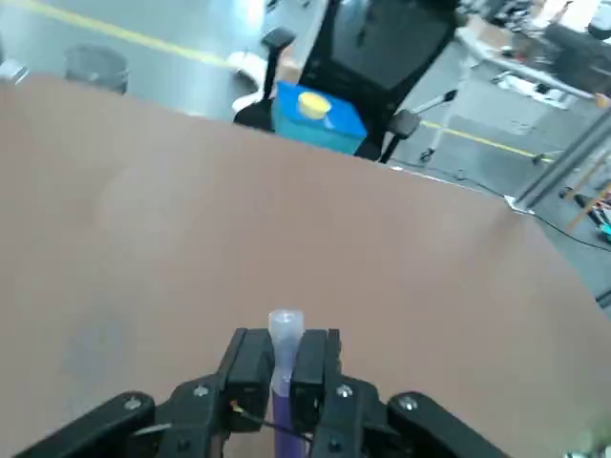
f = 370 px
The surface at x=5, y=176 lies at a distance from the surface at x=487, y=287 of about 779 millimeters.
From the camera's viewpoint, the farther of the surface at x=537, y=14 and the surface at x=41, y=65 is the surface at x=537, y=14.
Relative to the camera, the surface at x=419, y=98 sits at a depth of 3094 millimeters.
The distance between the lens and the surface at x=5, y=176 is 494 millimeters.
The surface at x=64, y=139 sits 573 millimeters from the camera.
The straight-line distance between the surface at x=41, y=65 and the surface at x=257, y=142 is 2055 millimeters.
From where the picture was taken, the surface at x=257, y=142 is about 740 millimeters away.
